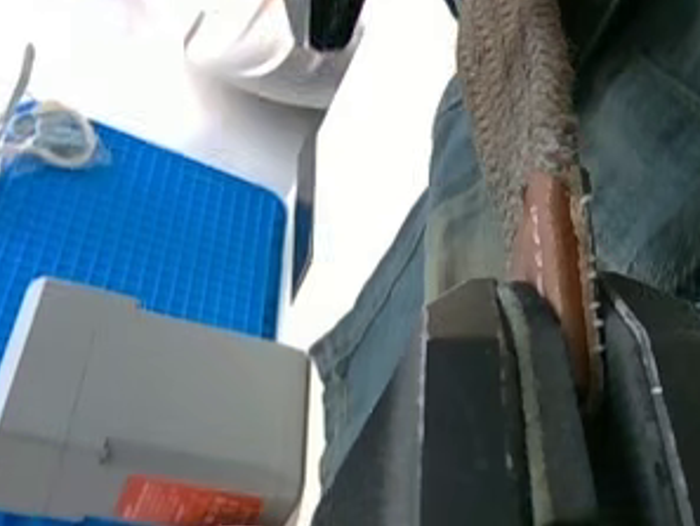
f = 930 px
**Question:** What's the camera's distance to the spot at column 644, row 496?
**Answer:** 63 millimetres

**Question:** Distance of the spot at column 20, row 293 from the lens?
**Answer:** 635 millimetres

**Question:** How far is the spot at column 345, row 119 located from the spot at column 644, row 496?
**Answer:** 677 millimetres

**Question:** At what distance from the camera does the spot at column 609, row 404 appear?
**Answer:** 73 millimetres

